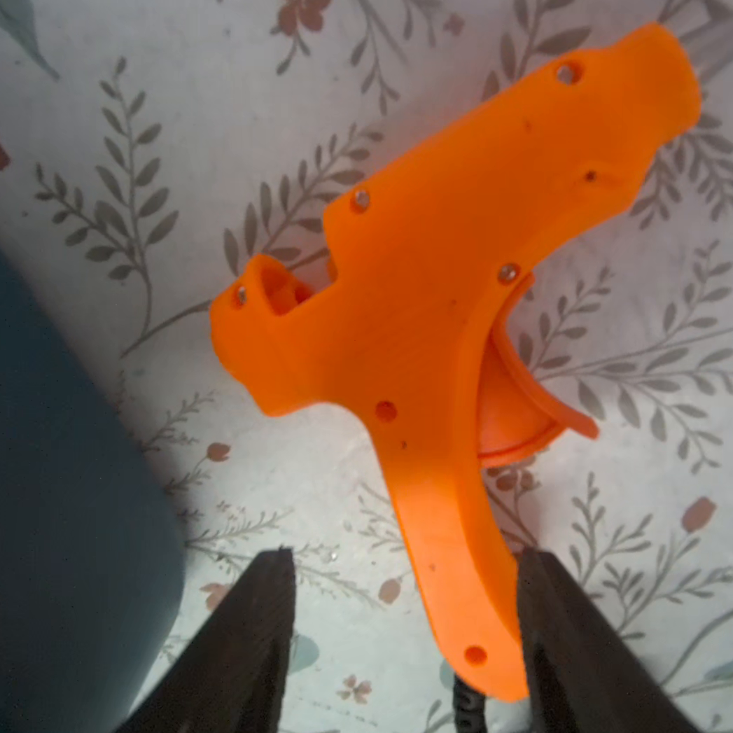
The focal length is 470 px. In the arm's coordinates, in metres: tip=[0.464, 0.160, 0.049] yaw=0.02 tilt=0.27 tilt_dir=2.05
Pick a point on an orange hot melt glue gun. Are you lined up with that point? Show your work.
Orange hot melt glue gun: pixel (393, 346)
Spot straight below the gripper: (412, 548)
Gap right in the picture ≈ -0.004 m
Gap up in the picture ≈ 0.043 m
Picture right, in the arm's axes = (cos(yaw), sin(yaw)) = (cos(0.02), sin(0.02)) = (1.000, 0.020)
Picture up, in the arm's axes = (-sin(yaw), cos(yaw)) = (-0.020, 1.000)
Move = gap right · picture right + gap up · picture up = -0.004 · (1.000, 0.020) + 0.043 · (-0.020, 1.000) = (-0.005, 0.043) m
New position = tip + move = (0.464, 0.160) + (-0.005, 0.043) = (0.459, 0.203) m
Length of the move = √((-0.005)² + 0.043²) = 0.043 m
Lined up (within 0.02 m)? 0.043 ≥ 0.02, so no
